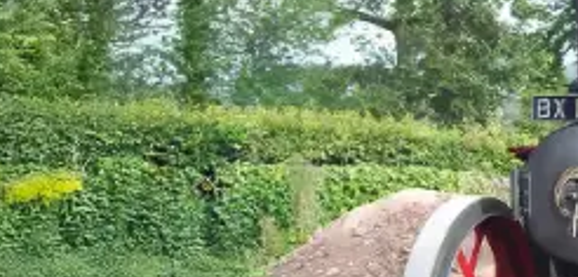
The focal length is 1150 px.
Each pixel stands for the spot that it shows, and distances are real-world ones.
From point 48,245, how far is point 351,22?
13642 mm

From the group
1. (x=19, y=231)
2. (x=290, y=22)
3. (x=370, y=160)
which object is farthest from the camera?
(x=290, y=22)

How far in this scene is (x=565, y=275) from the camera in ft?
16.0

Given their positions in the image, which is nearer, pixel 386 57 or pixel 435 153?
pixel 435 153

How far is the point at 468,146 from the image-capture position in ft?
55.9

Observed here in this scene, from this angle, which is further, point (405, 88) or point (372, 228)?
point (405, 88)

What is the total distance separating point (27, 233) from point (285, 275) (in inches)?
95.6

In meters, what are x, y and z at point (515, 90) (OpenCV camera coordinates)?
(4.66, -0.99, 23.44)

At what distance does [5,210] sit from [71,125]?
122 cm

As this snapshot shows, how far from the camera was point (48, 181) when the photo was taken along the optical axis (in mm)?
11278

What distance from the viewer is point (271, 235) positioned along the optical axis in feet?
40.8

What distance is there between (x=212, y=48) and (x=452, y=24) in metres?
4.93

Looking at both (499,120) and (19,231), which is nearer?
(19,231)

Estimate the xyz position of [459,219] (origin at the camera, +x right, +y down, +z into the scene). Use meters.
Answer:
(0.72, 0.34, 4.84)

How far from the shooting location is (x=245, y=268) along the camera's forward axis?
11651 millimetres

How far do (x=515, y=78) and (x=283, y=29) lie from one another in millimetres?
4988

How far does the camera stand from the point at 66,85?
19.2 m

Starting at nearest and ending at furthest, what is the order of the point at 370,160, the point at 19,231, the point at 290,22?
the point at 19,231, the point at 370,160, the point at 290,22

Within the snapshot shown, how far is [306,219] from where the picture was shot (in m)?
12.9

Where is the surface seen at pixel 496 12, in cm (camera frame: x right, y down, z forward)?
(423, -257, 2327)

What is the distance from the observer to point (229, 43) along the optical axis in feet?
72.8

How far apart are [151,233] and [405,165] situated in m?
4.64

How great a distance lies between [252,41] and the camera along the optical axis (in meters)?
22.2
